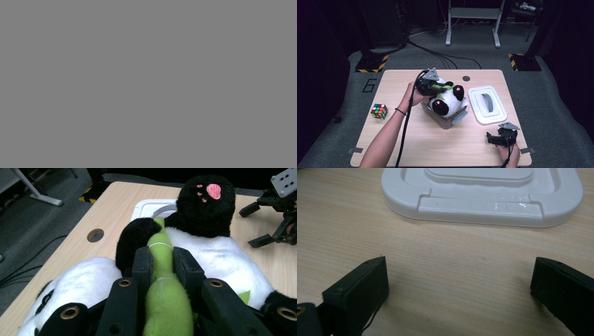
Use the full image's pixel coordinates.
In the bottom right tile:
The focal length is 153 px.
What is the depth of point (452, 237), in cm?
11.6
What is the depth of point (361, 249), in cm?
11.2
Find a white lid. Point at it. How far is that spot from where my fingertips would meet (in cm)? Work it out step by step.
Where the fingertips would meet: at (457, 263), depth ≈ 11.2 cm
White lid: at (479, 202), depth ≈ 11.7 cm
Forward = object depth - fingertip depth = 11.7 - 11.2 = 0.5 cm
Right of the fingertips ≈ 1.8 cm
Down from the fingertips ≈ -4.7 cm
Total distance = √(forward² + right² + down²) = √(0.5² + 1.8² + (-4.7)²) = 5.1 cm
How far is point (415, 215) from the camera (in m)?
0.12
